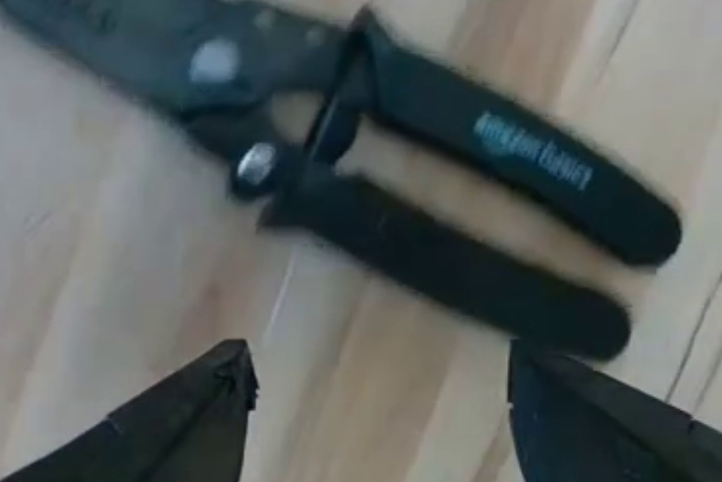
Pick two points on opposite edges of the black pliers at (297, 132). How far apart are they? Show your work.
Actual size ≈ 4.7 cm
Edges: (257, 198), (372, 12)
Apparent size = √((372 − 257)² + (198 − 12)²) = 219 px
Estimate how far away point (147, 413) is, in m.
0.076
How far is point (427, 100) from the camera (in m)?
0.136
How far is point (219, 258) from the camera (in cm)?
14.2
